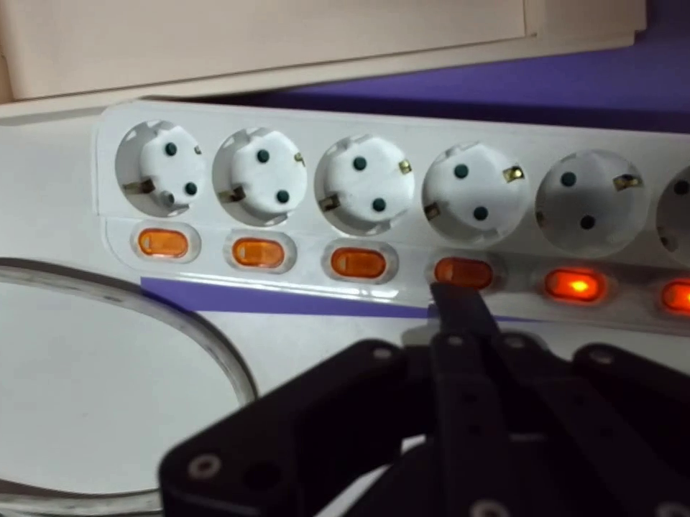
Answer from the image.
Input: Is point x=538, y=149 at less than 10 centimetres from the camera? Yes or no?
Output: No.
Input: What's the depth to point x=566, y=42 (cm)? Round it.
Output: Approximately 19 centimetres.
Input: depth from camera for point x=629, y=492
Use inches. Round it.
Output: Approximately 3 inches.
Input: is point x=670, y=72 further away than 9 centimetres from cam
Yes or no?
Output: Yes.
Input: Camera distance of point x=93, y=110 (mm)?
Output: Approximately 245 millimetres.
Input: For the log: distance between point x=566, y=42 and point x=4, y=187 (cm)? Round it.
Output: Approximately 27 centimetres.
